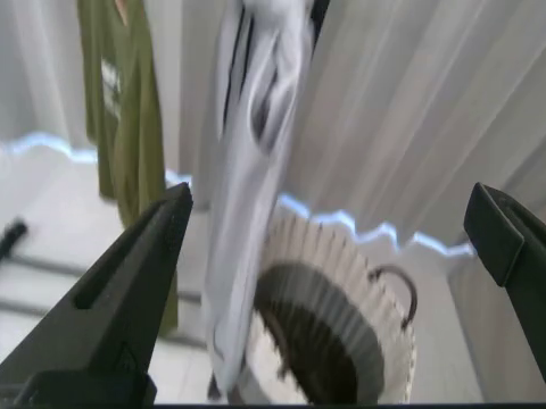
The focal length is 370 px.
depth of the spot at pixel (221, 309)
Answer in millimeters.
656
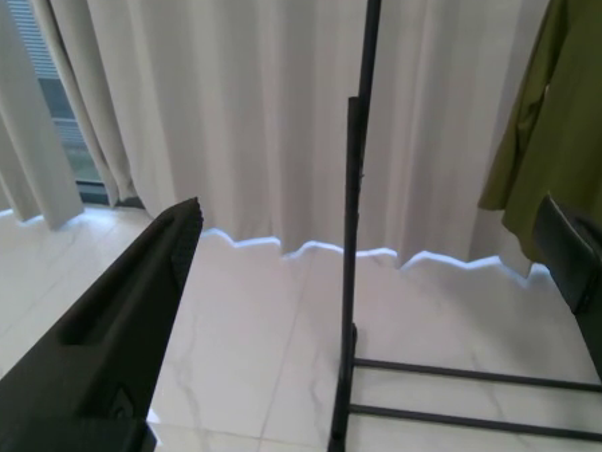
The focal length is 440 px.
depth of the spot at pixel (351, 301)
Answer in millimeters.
934
